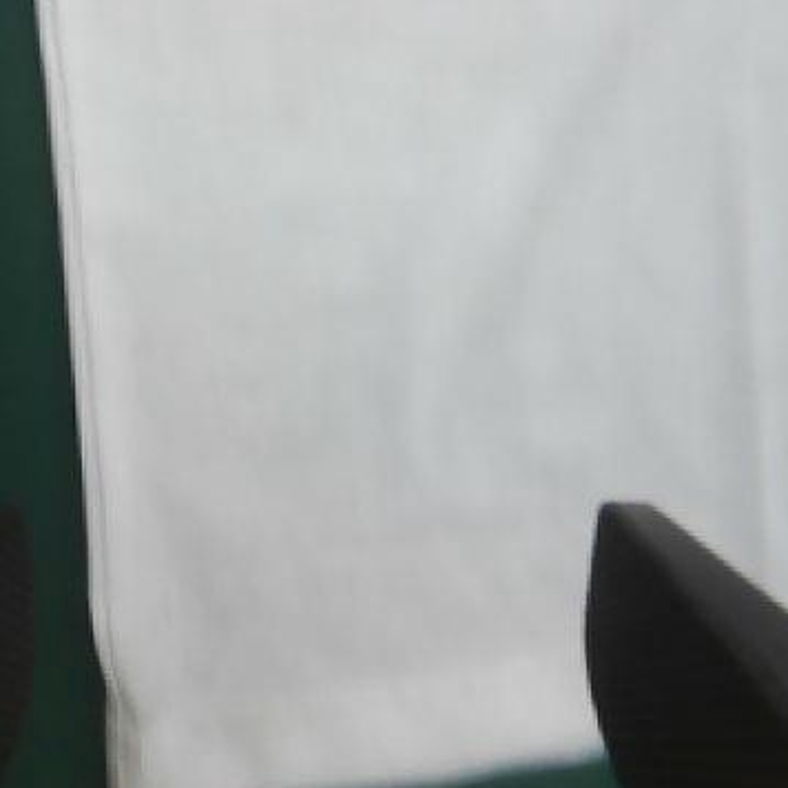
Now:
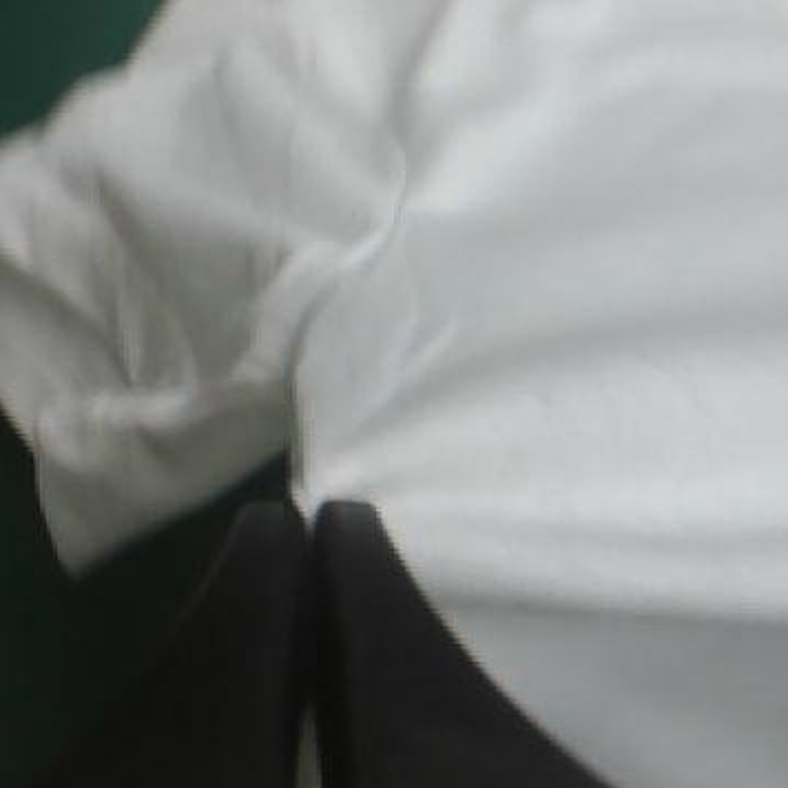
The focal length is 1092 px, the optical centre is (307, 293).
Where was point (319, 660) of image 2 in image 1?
on the gripper
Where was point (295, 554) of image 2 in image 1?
on the gripper
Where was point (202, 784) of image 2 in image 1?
on the gripper
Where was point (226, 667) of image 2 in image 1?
on the gripper
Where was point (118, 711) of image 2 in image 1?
on the gripper
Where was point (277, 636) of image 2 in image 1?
on the gripper
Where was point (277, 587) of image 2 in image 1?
on the gripper
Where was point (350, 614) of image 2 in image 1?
on the gripper
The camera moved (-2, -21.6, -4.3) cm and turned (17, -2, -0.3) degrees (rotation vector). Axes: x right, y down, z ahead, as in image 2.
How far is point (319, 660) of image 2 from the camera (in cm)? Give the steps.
In image 1: it moves with the camera, so can't triangulate
Estimated depth: about 10.2 cm
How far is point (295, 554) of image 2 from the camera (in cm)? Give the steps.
In image 1: it moves with the camera, so can't triangulate
Estimated depth: about 10.2 cm
